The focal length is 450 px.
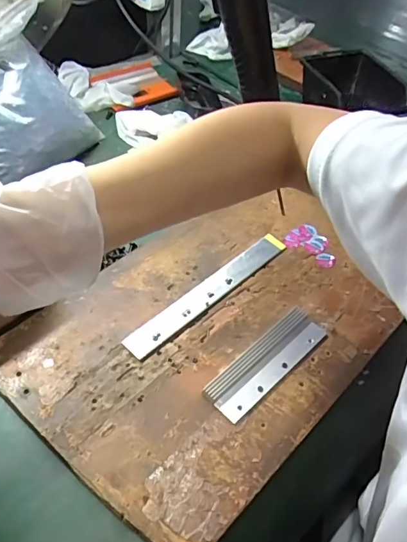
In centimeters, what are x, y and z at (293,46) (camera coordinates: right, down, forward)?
(15.2, -38.0, 79.1)

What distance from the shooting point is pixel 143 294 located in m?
0.45

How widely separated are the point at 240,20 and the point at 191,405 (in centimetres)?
31.0

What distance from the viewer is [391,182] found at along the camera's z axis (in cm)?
25.2

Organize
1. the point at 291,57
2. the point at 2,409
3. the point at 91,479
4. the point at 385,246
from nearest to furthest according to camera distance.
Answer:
the point at 385,246 → the point at 91,479 → the point at 2,409 → the point at 291,57

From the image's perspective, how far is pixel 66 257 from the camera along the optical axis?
0.25m

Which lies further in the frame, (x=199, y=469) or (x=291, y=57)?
(x=291, y=57)

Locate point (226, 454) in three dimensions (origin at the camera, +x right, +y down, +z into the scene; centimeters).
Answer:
(1.8, 14.7, 35.5)

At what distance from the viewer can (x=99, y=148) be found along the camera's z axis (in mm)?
624

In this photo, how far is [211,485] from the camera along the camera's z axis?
33.9 centimetres

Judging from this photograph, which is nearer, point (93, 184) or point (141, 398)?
point (93, 184)

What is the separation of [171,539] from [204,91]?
594 mm

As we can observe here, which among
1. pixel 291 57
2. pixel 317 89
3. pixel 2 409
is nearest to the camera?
pixel 2 409

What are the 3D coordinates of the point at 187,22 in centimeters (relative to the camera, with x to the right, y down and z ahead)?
(-3.0, -45.9, 86.7)

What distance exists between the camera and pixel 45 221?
0.766 feet

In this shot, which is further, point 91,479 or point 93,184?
point 91,479

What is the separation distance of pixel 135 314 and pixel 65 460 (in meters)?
0.14

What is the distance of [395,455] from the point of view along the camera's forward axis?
277mm

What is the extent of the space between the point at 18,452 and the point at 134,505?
0.10 m

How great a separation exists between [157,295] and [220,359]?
0.307 feet

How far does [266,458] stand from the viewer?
0.35 metres

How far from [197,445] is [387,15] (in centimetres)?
124.0

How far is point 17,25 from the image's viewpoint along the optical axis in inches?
18.98
